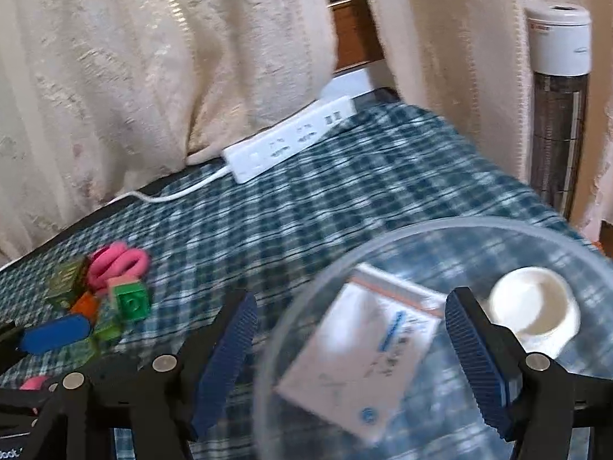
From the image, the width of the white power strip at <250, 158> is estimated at 4.5 centimeters.
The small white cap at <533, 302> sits 18.7 centimeters from the camera.
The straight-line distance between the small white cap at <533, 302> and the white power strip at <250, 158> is 35.8 centimeters.
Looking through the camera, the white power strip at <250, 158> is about 42.2 centimeters away.
